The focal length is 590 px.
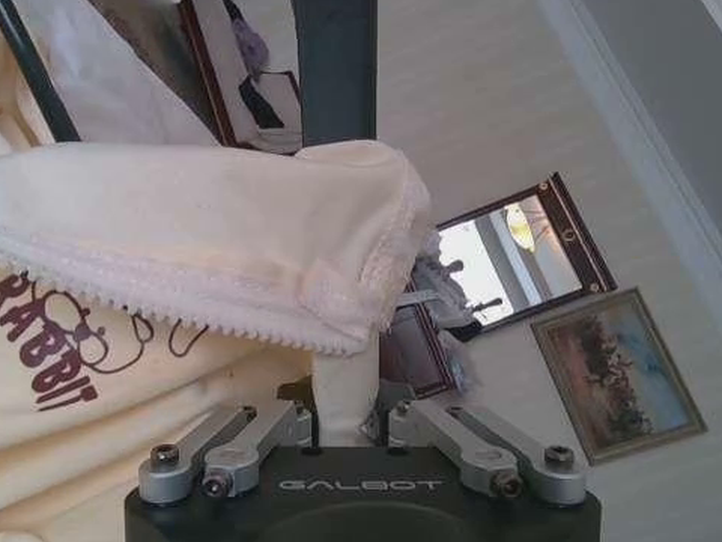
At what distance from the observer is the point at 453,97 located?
3.865 metres

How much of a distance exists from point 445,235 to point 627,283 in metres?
1.048

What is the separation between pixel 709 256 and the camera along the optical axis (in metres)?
3.415

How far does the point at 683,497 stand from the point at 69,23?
3.539m

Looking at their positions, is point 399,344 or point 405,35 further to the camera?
point 405,35

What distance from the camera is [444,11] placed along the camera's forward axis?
4013 mm

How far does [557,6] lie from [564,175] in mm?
1166

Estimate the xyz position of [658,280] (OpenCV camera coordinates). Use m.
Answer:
(1.657, 0.053, 3.432)

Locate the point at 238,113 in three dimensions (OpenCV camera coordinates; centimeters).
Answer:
(-68.0, -87.2, 320.1)

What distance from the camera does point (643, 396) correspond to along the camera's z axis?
10.840ft

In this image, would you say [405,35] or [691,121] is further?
[405,35]

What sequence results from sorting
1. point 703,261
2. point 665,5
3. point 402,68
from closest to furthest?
point 665,5, point 703,261, point 402,68

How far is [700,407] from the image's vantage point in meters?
3.261

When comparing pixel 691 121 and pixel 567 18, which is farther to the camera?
pixel 567 18

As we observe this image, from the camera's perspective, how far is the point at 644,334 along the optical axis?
3367 millimetres

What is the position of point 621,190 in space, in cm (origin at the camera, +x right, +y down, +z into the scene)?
(152.3, -47.5, 356.8)

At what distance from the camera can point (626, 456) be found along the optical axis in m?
3.264

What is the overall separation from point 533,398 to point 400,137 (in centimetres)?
178.7

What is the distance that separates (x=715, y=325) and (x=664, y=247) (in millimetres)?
491

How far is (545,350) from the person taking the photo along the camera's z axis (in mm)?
3431

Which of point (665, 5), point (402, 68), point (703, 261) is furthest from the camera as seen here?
point (402, 68)

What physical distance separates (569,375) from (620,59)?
1908mm

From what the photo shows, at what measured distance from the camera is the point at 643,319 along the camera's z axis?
3.383 meters
